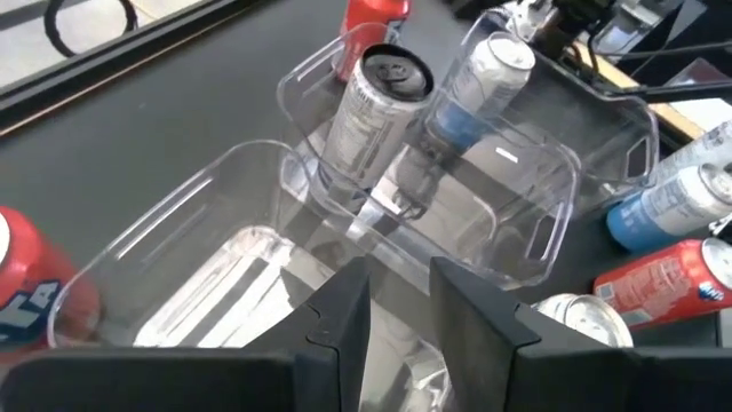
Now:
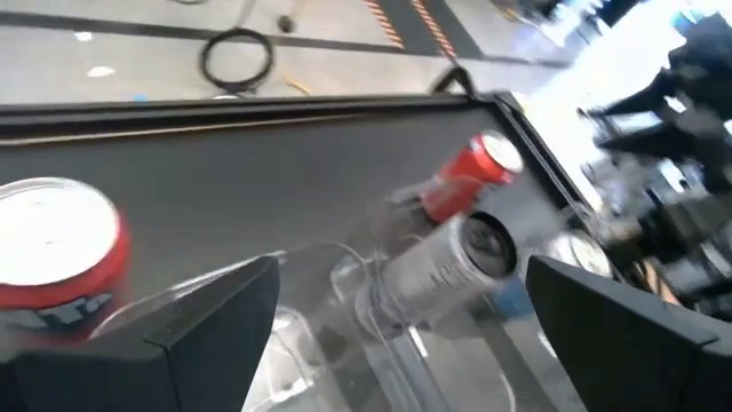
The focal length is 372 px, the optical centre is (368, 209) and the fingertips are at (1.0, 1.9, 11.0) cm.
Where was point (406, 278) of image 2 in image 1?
[342, 146]
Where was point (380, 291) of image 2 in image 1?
[326, 171]
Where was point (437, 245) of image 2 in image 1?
[350, 97]
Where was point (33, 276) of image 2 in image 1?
out of view
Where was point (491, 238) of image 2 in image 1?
[399, 66]
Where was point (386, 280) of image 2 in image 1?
[325, 158]
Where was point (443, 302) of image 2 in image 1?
[382, 150]
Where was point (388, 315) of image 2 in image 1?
[344, 189]
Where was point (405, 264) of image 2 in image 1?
[335, 134]
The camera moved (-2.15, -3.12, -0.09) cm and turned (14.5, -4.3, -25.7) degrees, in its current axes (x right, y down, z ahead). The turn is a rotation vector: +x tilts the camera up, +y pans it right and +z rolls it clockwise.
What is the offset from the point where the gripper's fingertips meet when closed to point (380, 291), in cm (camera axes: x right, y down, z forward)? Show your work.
Same point in image 1: (326, 171)
Lens distortion: small
With the camera's turn undone = (326, 171) rotated by (-14.5, 4.3, 25.7) degrees = (353, 254)
Parallax in y = 254 − 291 = -37 px
Pixels from centre = 254 − 209 = 45 px
Depth = (focal length × move down − pixels from centre × move ahead) / parallax = (372 × (-3.12) − 45 × (-0.09)) / (-37) = (-1160.64 − (-4.05)) / (-37) = -1156.59 / (-37) = 31.3 cm
Right of the camera = (x − centre x) × depth / focal length = (380 − 368) × 31.3 / 372 = 1.0 cm
Down from the camera = (y − centre y) × depth / focal length = (291 − 209) × 31.3 / 372 = 6.9 cm
From the fingertips = (right, down, depth) − fingertips = (1.0, 6.9, 31.3) − (1.0, 1.9, 11.0) = (0.0, 5.0, 20.3) cm
Between the fingers? no
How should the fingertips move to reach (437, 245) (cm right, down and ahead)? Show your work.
Same point in image 1: (350, 97)
Lens distortion: small
With the camera's turn undone = (350, 97) rotated by (-14.5, 4.3, 25.7) degrees = (405, 200)
Parallax in y = 200 − 245 = -45 px
Pixels from centre = 200 − 209 = -9 px
Depth = (focal length × move down − pixels from centre × move ahead) / parallax = (372 × (-3.12) − (-9) × (-0.09)) / (-45) = (-1160.64 − 0.81) / (-45) = -1161.45 / (-45) = 25.8 cm
Right of the camera = (x − centre x) × depth / focal length = (437 − 368) × 25.8 / 372 = 4.8 cm
Down from the camera = (y − centre y) × depth / focal length = (245 − 209) × 25.8 / 372 = 2.5 cm
From the fingertips = (right, down, depth) − fingertips = (4.8, 2.5, 25.8) − (1.0, 1.9, 11.0) = (3.8, 0.6, 14.8) cm
Between the fingers? no
